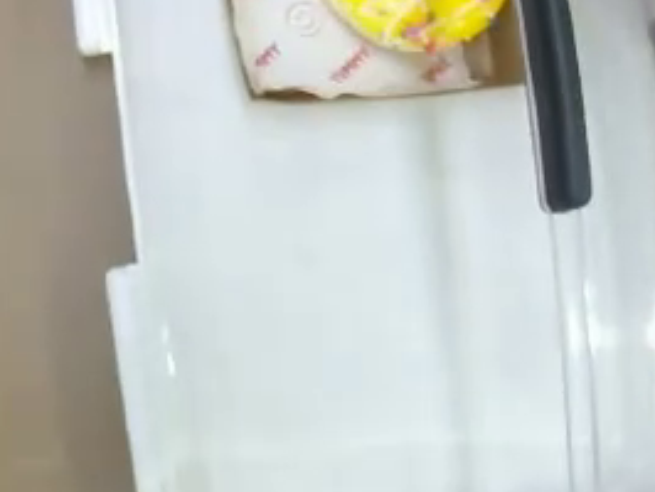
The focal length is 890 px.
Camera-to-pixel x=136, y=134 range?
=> The depth is 40.7 cm.
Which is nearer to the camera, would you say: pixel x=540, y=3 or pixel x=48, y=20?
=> Closer: pixel x=540, y=3
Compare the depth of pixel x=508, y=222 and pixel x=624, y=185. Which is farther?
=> Looks like pixel x=508, y=222.
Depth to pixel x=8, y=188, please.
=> The depth is 40.6 cm.
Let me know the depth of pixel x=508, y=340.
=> Looks like 44.2 cm.
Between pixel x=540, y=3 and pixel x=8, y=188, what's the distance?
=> The distance is about 26.8 cm.
